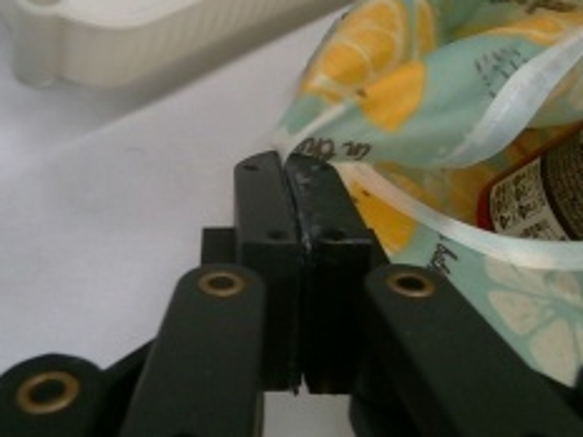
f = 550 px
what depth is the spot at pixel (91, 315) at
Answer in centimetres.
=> Around 16 cm
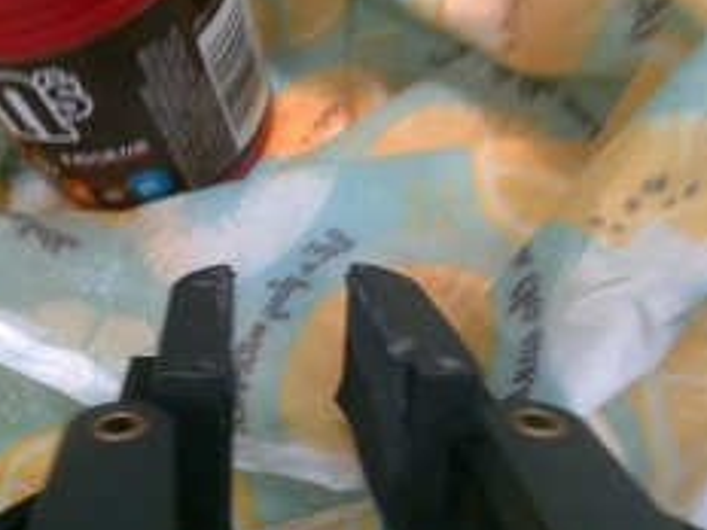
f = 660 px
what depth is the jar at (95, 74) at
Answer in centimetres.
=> Around 11 cm
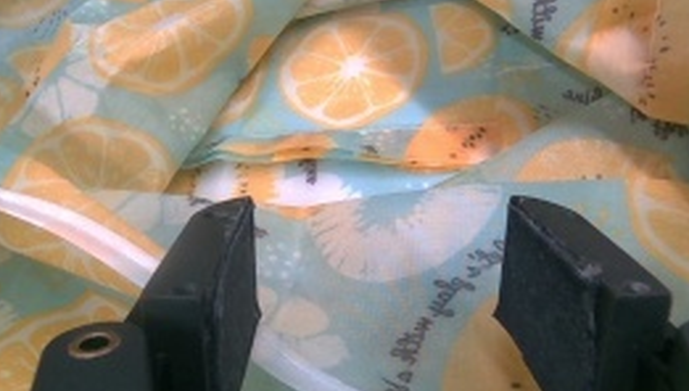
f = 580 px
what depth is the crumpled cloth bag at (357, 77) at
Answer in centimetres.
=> Around 19 cm
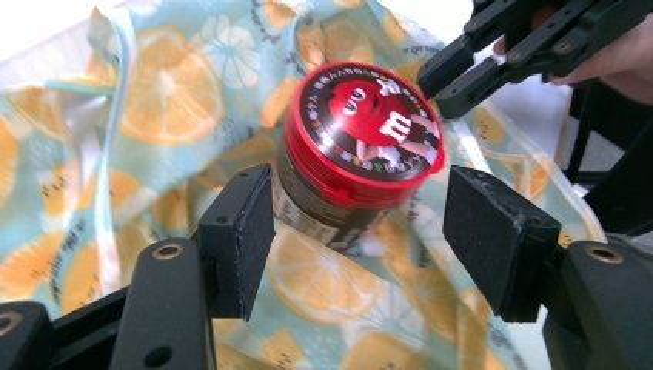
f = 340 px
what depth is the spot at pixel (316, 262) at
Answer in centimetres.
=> Around 14 cm
